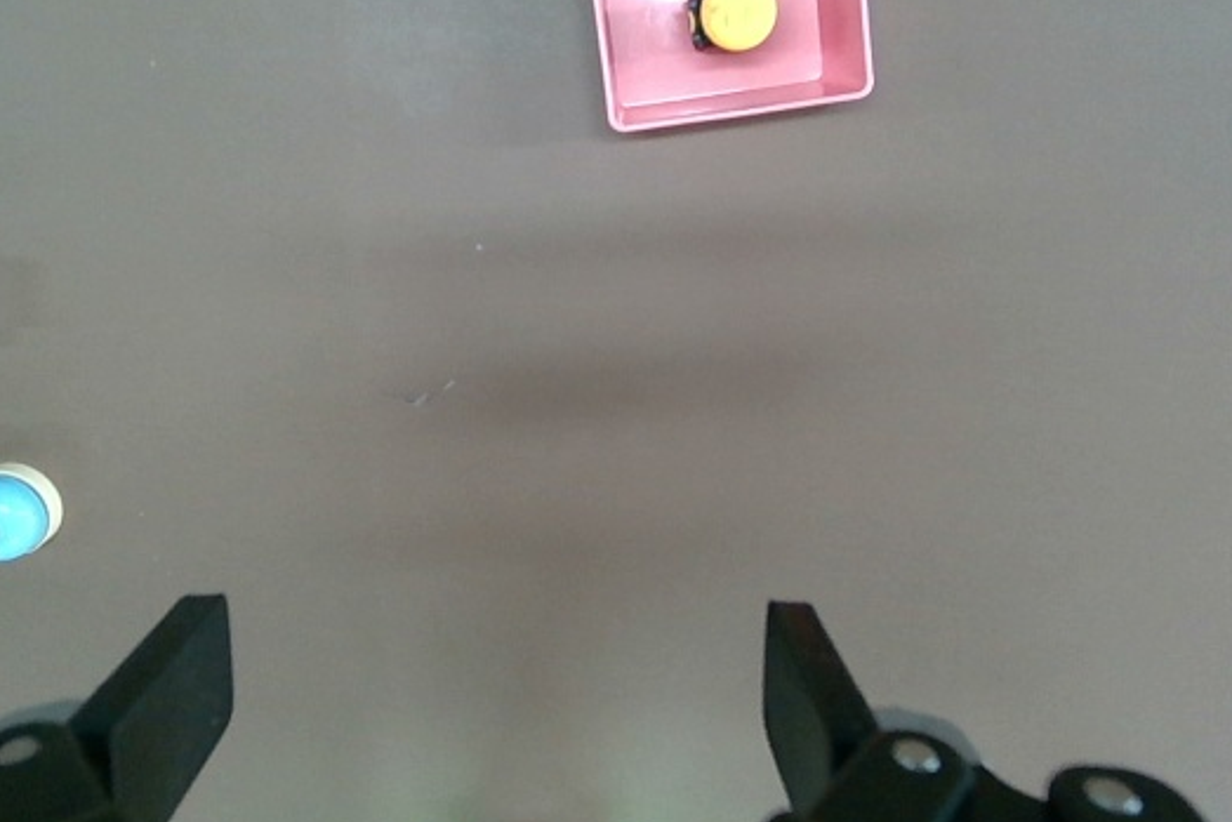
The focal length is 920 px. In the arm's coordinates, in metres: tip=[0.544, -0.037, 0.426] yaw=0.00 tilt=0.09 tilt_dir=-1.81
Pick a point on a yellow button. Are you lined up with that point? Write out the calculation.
Yellow button: pixel (740, 10)
Where the gripper would land: (556, 250)
Error right in the image ≈ 0.100 m
Error up in the image ≈ 0.139 m
Image right, in the arm's axes = (cos(yaw), sin(yaw)) = (cos(0.00), sin(0.00)) = (1.000, 0.000)
Image up, in the arm's axes = (-sin(yaw), cos(yaw)) = (0.000, 1.000)
Move = error right · image right + error up · image up = 0.100 · (1.000, 0.000) + 0.139 · (0.000, 1.000) = (0.100, 0.139) m
New position = tip + move = (0.544, -0.037) + (0.100, 0.139) = (0.644, 0.102) m
Distance to move = √(0.100² + 0.139²) = 0.171 m
Lined up (within 0.02 m)? 0.171 ≥ 0.02, so no
